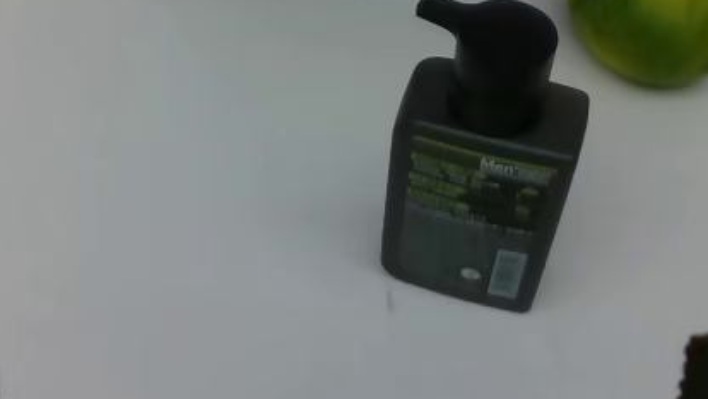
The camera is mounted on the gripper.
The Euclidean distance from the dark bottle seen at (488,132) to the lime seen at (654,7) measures 16 centimetres.
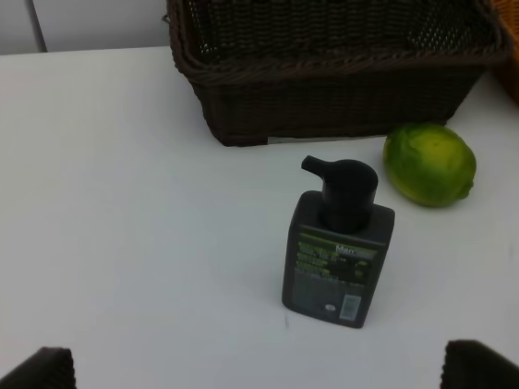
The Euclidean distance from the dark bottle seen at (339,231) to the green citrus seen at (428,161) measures 16 centimetres.
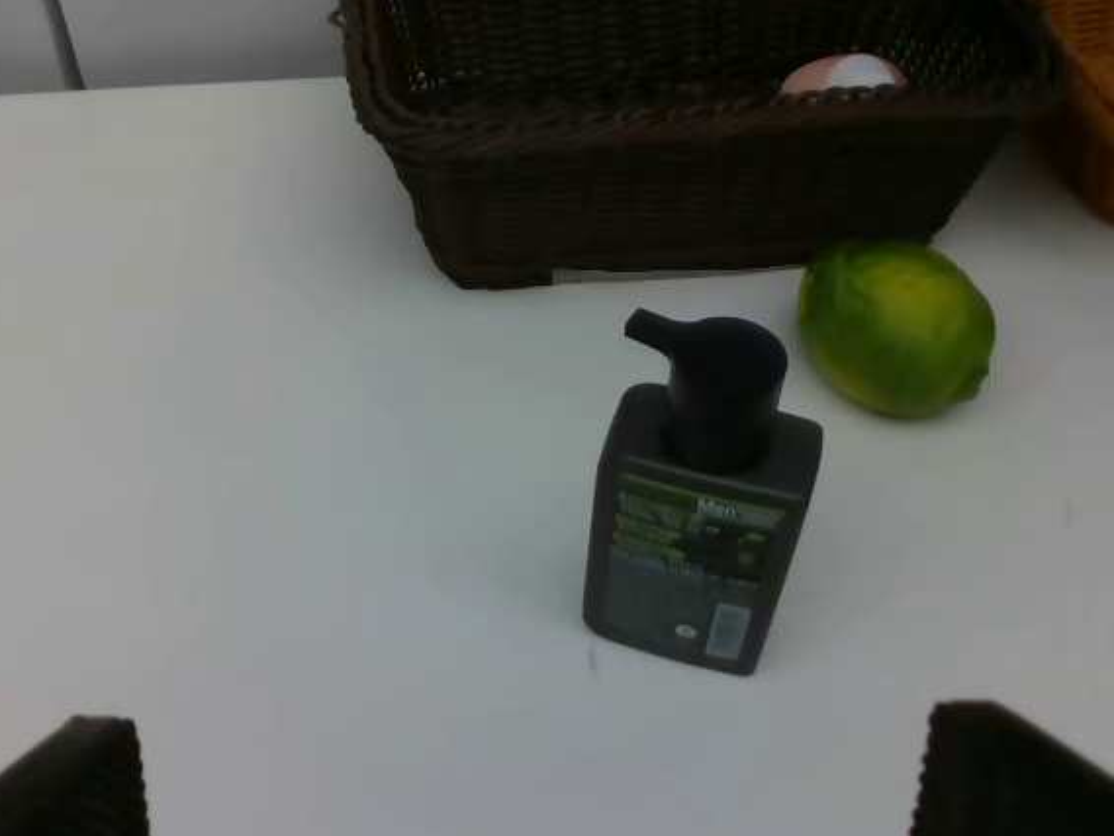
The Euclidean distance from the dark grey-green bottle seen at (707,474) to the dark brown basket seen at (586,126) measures 17 centimetres.
